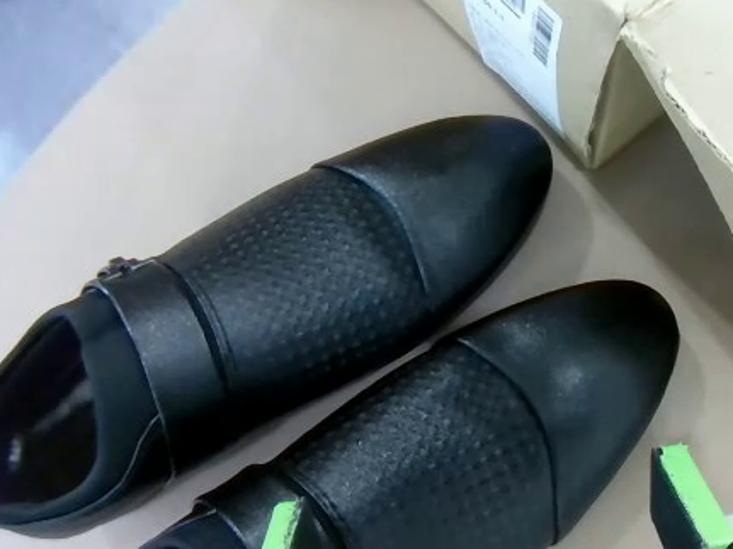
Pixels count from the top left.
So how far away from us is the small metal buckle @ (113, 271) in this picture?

20.6 centimetres, roughly.

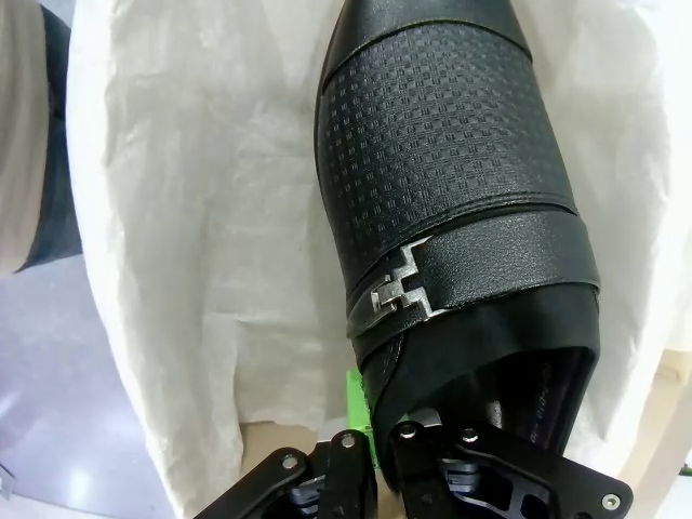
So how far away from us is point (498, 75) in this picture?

10.2 centimetres, roughly.

